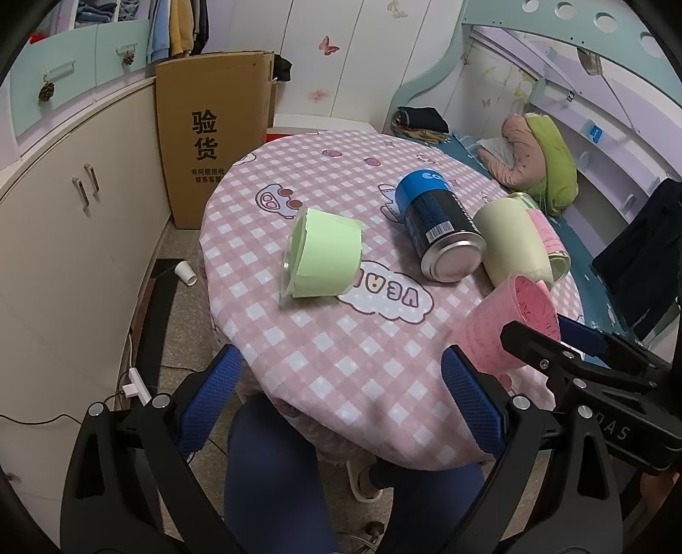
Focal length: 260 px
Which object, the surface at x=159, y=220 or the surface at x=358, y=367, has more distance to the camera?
the surface at x=159, y=220
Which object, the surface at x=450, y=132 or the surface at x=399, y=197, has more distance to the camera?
the surface at x=450, y=132
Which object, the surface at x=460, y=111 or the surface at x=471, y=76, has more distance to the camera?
the surface at x=460, y=111
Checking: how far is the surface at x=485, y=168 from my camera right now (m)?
1.42 m
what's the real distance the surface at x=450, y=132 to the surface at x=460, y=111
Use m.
0.19 m
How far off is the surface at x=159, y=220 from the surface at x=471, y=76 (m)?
2.11 m
